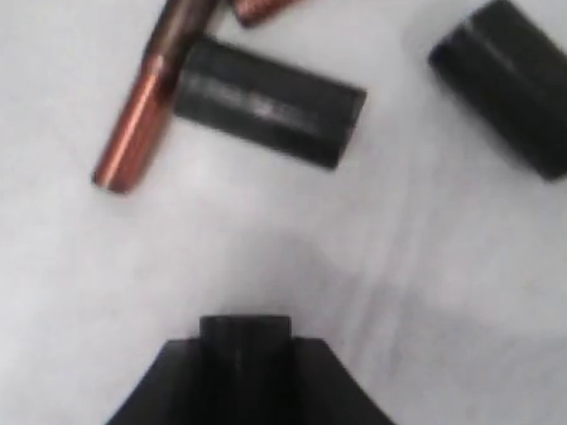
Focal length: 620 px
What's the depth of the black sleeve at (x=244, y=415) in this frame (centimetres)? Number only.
10.3
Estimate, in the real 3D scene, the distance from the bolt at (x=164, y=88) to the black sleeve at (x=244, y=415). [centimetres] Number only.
6.6
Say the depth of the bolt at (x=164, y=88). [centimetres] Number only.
12.7
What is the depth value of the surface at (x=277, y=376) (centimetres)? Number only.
10.6
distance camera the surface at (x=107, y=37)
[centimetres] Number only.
13.7
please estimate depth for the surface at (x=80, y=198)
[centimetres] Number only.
13.6
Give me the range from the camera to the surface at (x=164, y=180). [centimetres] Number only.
13.5
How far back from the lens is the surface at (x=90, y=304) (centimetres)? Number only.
13.6
